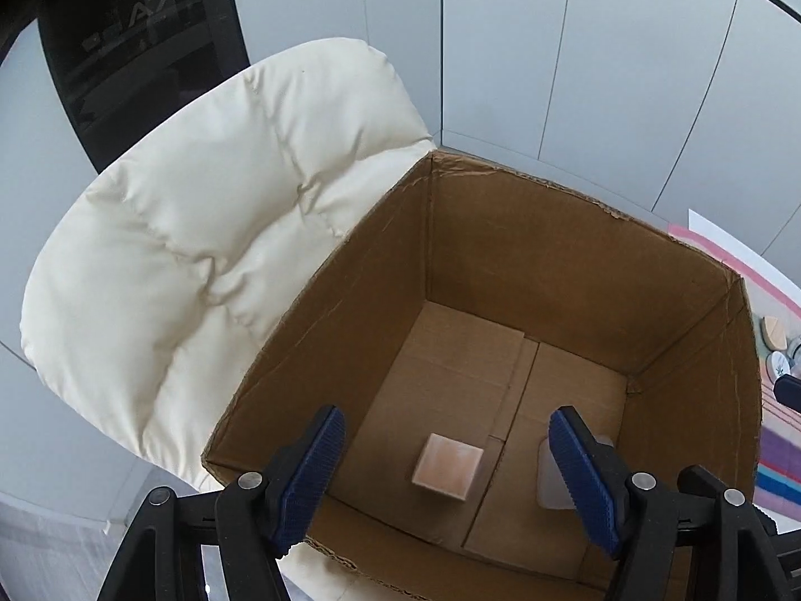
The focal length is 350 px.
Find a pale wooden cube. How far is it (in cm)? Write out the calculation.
Pixel: (448, 466)
Opposite edges: (418, 457), (475, 476)
Size in the image = √((475 − 418)² + (476 − 457)²) = 60 px
Real size ≈ 5.3 cm
Depth = focal length × real size / size in the image = 350 × 5.3 / 60 = 30.9 cm
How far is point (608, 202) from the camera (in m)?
1.14
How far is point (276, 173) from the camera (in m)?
0.31
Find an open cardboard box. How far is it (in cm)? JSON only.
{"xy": [359, 257], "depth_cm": 22.6}
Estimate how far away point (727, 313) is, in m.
0.23
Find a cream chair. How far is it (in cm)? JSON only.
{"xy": [185, 257], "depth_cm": 25.0}
